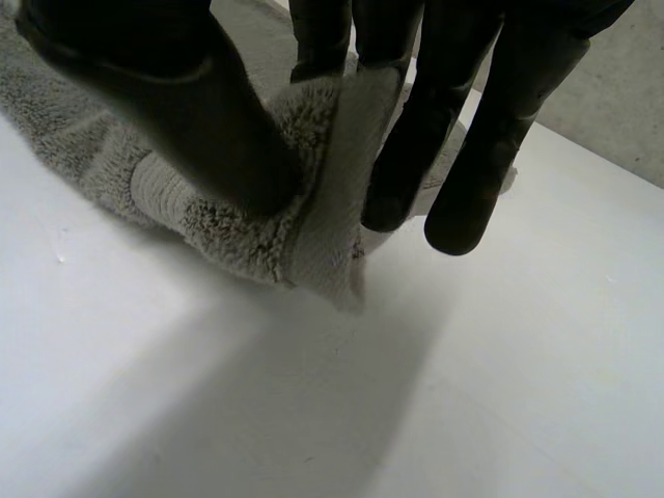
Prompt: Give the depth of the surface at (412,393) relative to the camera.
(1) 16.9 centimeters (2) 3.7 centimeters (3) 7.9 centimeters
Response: 1

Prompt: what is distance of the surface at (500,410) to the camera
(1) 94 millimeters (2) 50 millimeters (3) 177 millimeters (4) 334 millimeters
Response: 3

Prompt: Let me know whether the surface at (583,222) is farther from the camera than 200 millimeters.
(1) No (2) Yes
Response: 2

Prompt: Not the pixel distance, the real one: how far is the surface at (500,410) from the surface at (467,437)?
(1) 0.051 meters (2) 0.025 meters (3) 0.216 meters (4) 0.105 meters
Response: 2

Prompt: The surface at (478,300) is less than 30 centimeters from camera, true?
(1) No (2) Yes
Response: 2

